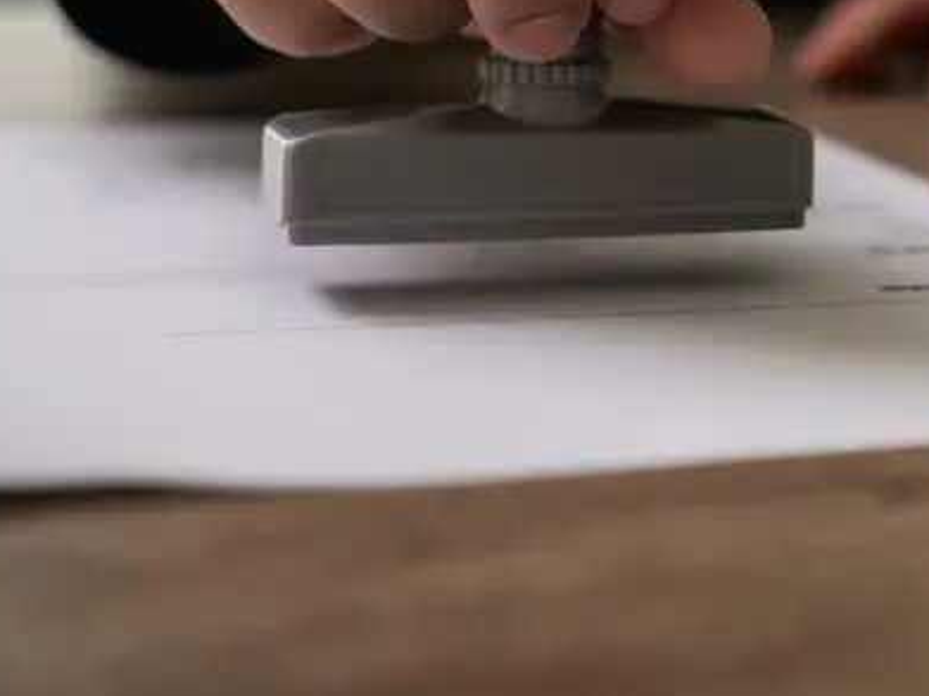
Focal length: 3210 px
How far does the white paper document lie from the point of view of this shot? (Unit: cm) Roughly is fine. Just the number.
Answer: 48
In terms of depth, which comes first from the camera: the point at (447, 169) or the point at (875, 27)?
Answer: point at (447, 169)
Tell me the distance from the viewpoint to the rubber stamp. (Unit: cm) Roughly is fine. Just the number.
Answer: 51
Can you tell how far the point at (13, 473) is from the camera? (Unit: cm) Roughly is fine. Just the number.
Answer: 41
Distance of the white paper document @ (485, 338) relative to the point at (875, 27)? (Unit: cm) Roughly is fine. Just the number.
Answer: 33
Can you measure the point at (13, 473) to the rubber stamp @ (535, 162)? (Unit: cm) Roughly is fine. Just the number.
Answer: 12
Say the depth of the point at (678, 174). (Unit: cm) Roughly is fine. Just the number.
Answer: 51
